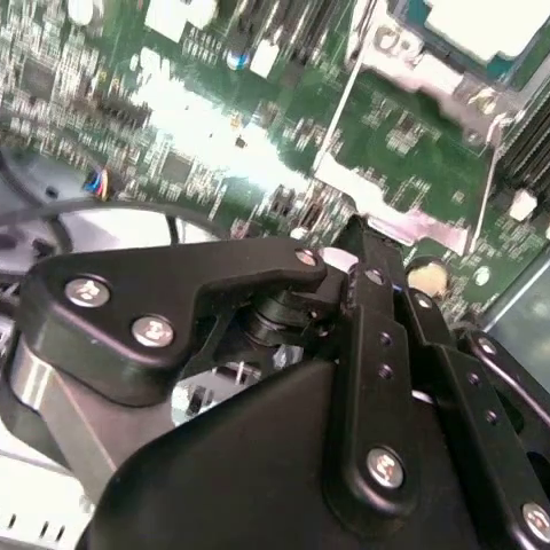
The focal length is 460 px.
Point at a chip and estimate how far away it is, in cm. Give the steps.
Pixel: (38, 77)
Edges: (33, 97), (41, 63)
Size in the image = sqrt((41 - 33)**2 + (97 - 63)**2) = 35 px
True size ~ 1.3 cm
Depth = focal length * true size / size in the image = 460 * 1.3 / 35 = 17.1 cm
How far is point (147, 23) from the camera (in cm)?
16.3
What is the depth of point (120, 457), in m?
0.06
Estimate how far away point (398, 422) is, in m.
0.07
